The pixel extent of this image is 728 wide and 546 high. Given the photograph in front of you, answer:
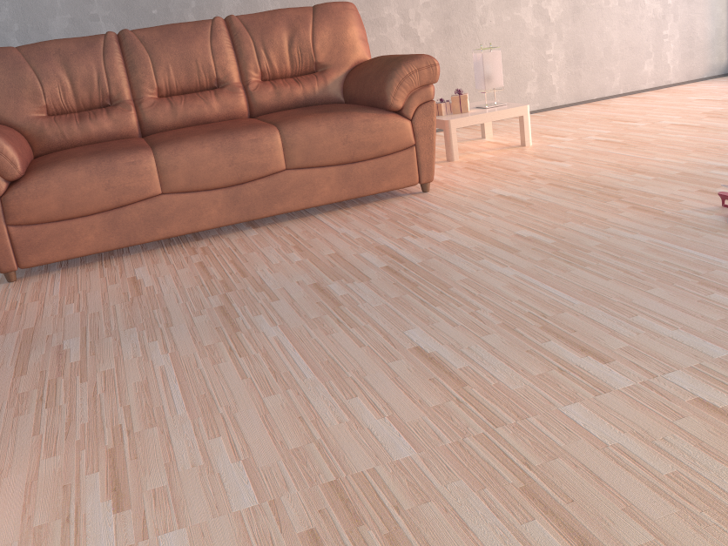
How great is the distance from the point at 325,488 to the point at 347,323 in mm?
840

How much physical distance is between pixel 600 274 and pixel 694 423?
0.90 metres

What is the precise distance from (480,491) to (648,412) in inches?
16.9

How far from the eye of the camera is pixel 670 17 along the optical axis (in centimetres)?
601

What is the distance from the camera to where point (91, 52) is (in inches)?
150

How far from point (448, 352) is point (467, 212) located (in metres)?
1.41

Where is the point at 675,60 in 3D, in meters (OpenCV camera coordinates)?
(2.47, -1.69, 6.12)

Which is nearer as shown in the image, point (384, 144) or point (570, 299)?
point (570, 299)

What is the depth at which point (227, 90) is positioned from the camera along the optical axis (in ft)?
12.9

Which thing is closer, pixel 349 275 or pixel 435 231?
pixel 349 275

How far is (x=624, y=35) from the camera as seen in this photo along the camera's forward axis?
5910 millimetres

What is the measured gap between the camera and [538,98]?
580 cm

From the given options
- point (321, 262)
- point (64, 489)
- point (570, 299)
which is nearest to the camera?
point (64, 489)

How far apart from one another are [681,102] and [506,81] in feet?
3.99

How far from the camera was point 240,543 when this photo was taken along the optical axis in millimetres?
1368

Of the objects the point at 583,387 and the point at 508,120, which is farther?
the point at 508,120

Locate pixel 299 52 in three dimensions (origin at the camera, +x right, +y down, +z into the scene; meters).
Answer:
(-0.34, -1.17, 4.08)

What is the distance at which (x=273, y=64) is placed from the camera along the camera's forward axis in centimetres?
404

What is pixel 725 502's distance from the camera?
1.30m

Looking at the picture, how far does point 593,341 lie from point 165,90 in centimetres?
274

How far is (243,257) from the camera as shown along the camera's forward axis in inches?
123

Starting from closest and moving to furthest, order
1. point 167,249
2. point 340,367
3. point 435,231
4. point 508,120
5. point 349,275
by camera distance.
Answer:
1. point 340,367
2. point 349,275
3. point 435,231
4. point 167,249
5. point 508,120

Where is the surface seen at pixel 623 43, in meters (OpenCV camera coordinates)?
(1.99, -1.77, 5.92)
